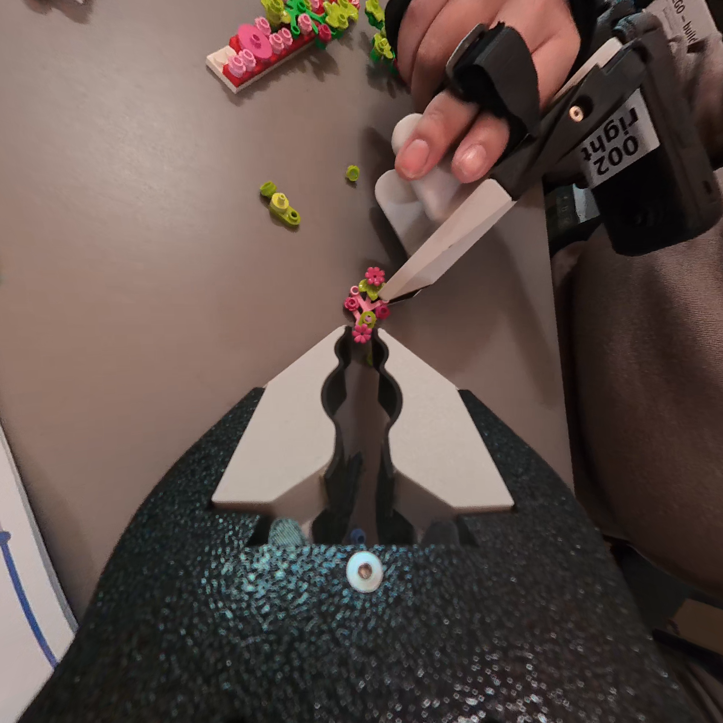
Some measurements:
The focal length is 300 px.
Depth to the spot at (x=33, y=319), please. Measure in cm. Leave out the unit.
9.6
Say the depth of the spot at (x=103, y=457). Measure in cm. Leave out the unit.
9.9
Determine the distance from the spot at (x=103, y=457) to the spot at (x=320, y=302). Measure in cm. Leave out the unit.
10.2
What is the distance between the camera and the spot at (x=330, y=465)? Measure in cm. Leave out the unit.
7.1
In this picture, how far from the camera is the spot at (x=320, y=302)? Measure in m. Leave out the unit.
0.151
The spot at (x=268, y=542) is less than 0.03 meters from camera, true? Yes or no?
no
